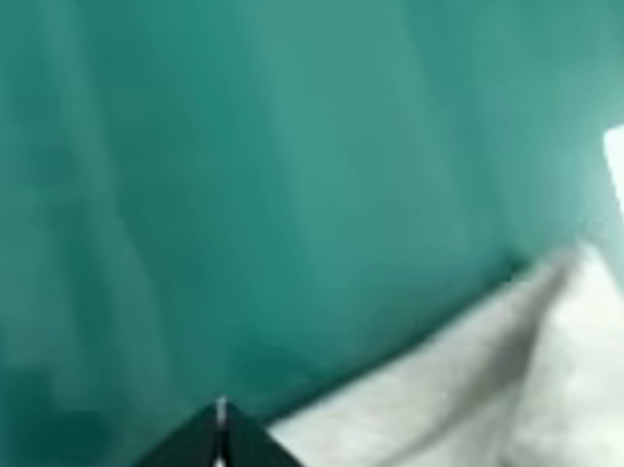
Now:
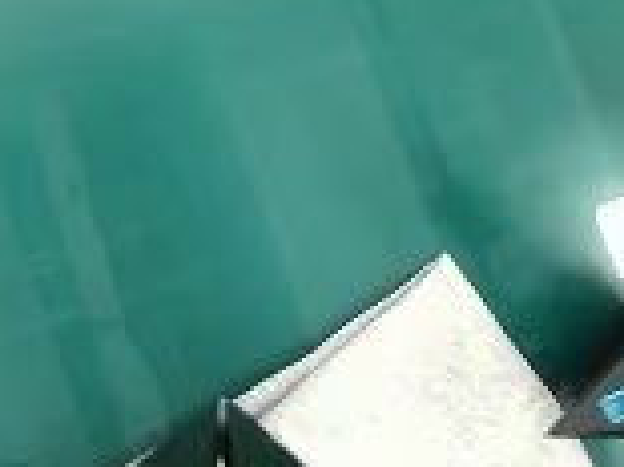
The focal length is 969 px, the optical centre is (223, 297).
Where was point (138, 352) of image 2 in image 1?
[241, 314]
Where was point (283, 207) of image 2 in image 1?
[415, 163]
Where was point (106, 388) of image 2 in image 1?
[202, 352]
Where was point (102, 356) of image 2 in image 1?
[201, 315]
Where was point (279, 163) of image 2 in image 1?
[415, 111]
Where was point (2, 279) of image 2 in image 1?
[95, 216]
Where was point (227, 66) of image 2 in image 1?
out of view
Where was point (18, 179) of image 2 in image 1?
[122, 99]
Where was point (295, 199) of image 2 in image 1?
[429, 155]
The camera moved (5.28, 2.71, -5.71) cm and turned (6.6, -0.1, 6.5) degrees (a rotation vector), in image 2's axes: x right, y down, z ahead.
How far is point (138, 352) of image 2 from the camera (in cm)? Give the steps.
Same point in image 1: (241, 314)
Lens distortion: small
Corrected for the turn = (241, 314) rotated by (-6.6, 0.1, -6.5) degrees = (251, 424)
Disparity in x = 251 − 138 = 113 px
Pixels from centre = 251 − 223 = 28 px
Depth = (focal length × move right − pixels from centre × move ahead) ÷ disparity = (969 × 5.28 − 28 × (-5.71)) ÷ 113 = (5116.32 − (-159.88)) ÷ 113 = 5276.2 ÷ 113 = 46.7 cm
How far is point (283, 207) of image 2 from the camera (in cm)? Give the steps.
Same point in image 1: (415, 163)
Lens distortion: small
Corrected for the turn = (415, 163) rotated by (-6.6, 0.1, -6.5) degrees = (405, 255)
Disparity in x = 405 − 283 = 122 px
Pixels from centre = 405 − 223 = 182 px
Depth = (focal length × move right − pixels from centre × move ahead) ÷ disparity = (969 × 5.28 − 182 × (-5.71)) ÷ 122 = (5116.32 − (-1039.22)) ÷ 122 = 6155.54 ÷ 122 = 50.5 cm
